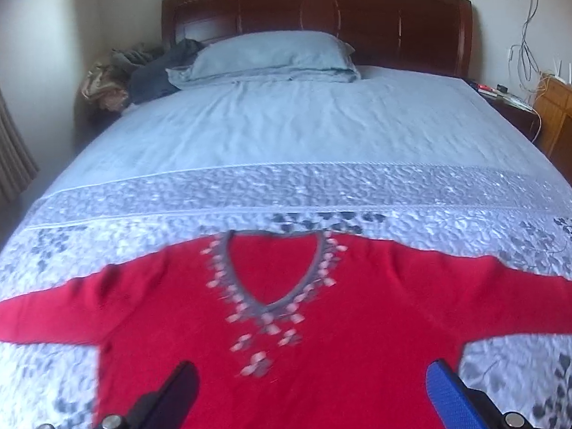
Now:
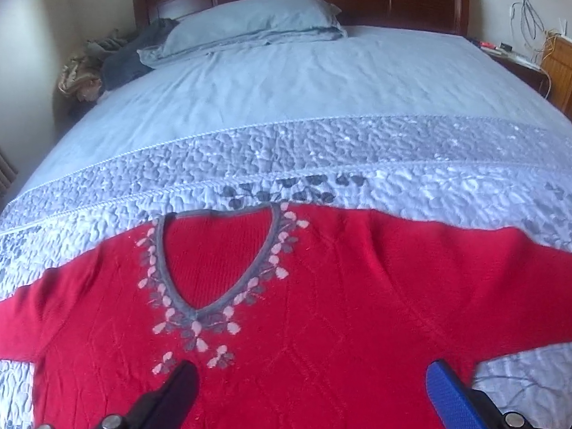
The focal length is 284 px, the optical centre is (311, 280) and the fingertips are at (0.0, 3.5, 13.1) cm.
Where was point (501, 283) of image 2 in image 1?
[480, 294]
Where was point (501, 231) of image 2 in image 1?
[481, 258]
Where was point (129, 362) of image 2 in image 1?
[206, 343]
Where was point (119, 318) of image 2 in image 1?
[192, 310]
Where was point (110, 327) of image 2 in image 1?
[183, 316]
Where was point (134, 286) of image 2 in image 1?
[204, 285]
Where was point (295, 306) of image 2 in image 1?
[341, 304]
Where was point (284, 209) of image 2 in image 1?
[327, 236]
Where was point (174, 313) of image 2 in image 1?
[247, 307]
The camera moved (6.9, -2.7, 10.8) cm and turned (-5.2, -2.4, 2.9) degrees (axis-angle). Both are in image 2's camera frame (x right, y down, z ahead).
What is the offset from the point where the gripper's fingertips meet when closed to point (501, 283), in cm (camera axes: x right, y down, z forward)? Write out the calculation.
In image 1: (480, 294)
Lens distortion: noticeable, but triangulation still works here
Corrected for the turn = (480, 294) rotated by (5.2, 2.4, -2.9) degrees = (497, 259)
Disparity in y = 259 − 283 = -24 px
Pixels from centre = 259 − 280 = -21 px
Depth = (focal length × move down − pixels from centre × move ahead) / disparity = (284 × (-2.7) − (-21) × 10.8) / (-24) = (-766.8 − (-226.8)) / (-24) = -540 / (-24) = 22.5 cm
Right of the camera ≈ 18.0 cm
Down from the camera ≈ 0.3 cm
From the fingertips = (right, down, depth) − fingertips = (18.0, 0.3, 22.5) − (0.0, 3.5, 13.1) = (18.0, -3.2, 9.4) cm
Would the fingertips close on that exact spot? no
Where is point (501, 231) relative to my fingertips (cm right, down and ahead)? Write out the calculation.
In image 1: (481, 258)
Lens distortion: too large to triangulate
Depth by eye ≈ 25.3 cm
Right of the camera ≈ 20.4 cm
Down from the camera ≈ -5.2 cm
From the fingertips = (right, down, depth) − fingertips = (20.4, -5.2, 25.3) − (0.0, 3.5, 13.1) = (20.4, -8.7, 12.2) cm
Would the fingertips close on that exact spot? no
